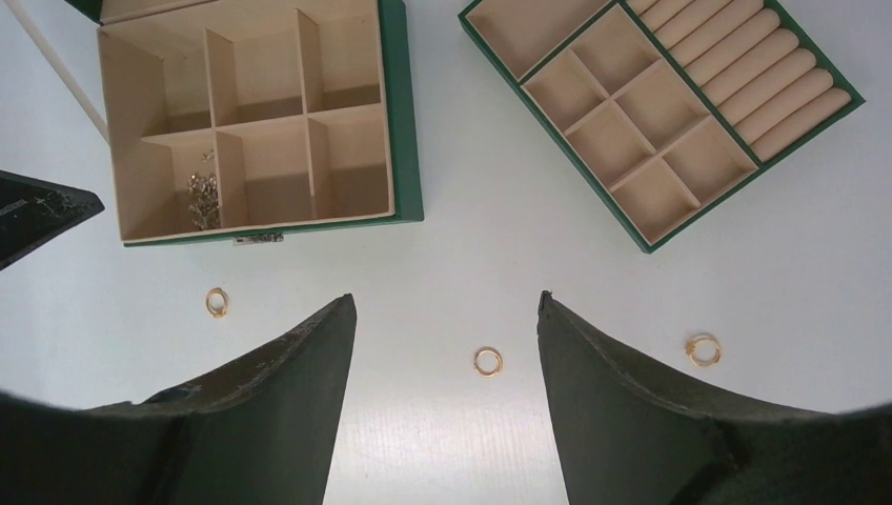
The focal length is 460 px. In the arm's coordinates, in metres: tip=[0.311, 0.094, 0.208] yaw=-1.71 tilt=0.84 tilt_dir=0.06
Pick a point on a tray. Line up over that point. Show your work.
Tray: pixel (595, 142)
Going straight down, the gripper lands at: (503, 255)
Gap right in the picture ≈ 0.065 m
Gap up in the picture ≈ 0.082 m
Picture right, in the arm's axes = (cos(yaw), sin(yaw)) = (cos(-1.71), sin(-1.71)) = (-0.139, -0.990)
Picture up, in the arm's axes = (-sin(yaw), cos(yaw)) = (0.990, -0.139)
Move = gap right * picture right + gap up * picture up = 0.065 * (-0.139, -0.990) + 0.082 * (0.990, -0.139) = (0.072, -0.076) m
Goal = tip + move = (0.311, 0.094) + (0.072, -0.076) = (0.383, 0.018) m
Length of the move = sqrt(0.072^2 + (-0.076)^2) = 0.105 m
Lined up already (within 0.02 m)? 0.105 >= 0.02, so no
